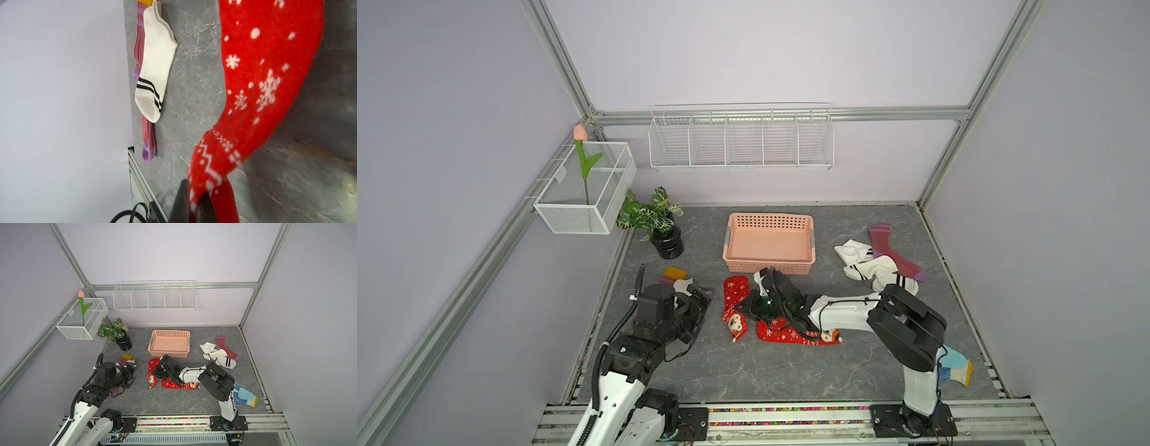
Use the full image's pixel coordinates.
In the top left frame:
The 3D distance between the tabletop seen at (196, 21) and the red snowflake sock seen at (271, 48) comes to 9.7 cm.
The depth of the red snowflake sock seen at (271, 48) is 9.4 cm.
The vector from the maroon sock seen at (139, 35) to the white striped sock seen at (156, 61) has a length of 7.6 cm.
